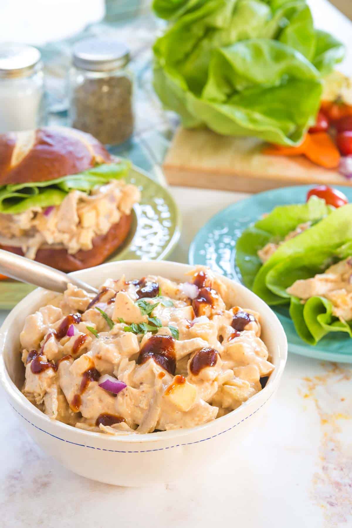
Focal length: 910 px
**the diced apple chunk located at [181, 393] how wide
Measure in cm.**
1.4 centimeters

**Can u tell how long the glass pepper shaker located at [101, 91] is
(A) 8.7 centimeters
(B) 5.7 centimeters**
A

**Tell me which of the glass pepper shaker located at [101, 91] and the barbecue chicken salad located at [142, 355] is more distant from the lens.
(A) the glass pepper shaker
(B) the barbecue chicken salad**
A

**width check, the glass pepper shaker located at [101, 91] vs 10 centimeters: is it wider
(A) Yes
(B) No**
B

**How long would the red cherry tomato located at [328, 195] be if I held it up to a ruler?
(A) 1.5 centimeters
(B) 0.8 centimeters
(C) 2.9 centimeters
(D) 0.4 centimeters**
C

